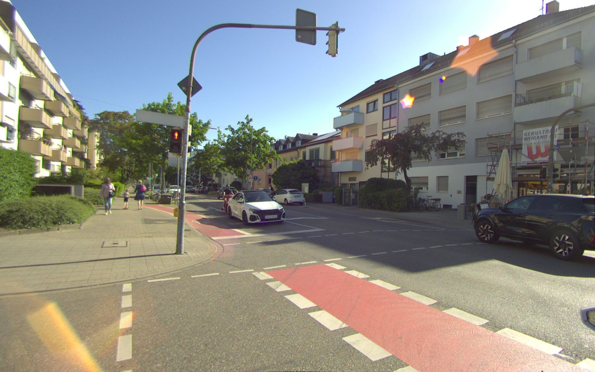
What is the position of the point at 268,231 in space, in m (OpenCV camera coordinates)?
(-1.12, 1.47, 10.84)

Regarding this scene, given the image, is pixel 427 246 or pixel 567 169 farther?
pixel 567 169

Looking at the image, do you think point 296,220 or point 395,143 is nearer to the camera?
point 296,220

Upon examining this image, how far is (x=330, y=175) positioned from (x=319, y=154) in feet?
10.9

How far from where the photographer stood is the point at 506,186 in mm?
18494

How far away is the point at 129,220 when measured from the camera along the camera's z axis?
1186cm

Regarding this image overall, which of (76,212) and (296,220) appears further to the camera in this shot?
(296,220)

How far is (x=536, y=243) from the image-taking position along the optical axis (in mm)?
9231

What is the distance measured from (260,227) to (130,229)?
4545 mm

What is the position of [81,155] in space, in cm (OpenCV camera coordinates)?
(-4124, -586, 5757)

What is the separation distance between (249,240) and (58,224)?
601 centimetres

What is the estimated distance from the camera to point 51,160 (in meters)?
38.9

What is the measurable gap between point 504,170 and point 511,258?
1393cm

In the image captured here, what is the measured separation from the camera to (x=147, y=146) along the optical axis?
90.2ft

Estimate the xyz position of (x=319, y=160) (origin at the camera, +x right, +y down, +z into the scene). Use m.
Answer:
(2.77, -3.80, 43.49)

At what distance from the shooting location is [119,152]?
188 feet

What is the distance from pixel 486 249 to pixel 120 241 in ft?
31.2

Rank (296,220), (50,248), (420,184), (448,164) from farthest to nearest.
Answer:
(420,184)
(448,164)
(296,220)
(50,248)

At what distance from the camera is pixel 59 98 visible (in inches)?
1367

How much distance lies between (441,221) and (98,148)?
7669 cm

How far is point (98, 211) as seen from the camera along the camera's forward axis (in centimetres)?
1430

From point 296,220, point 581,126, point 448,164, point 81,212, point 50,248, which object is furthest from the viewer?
point 448,164

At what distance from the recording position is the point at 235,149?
42232 mm
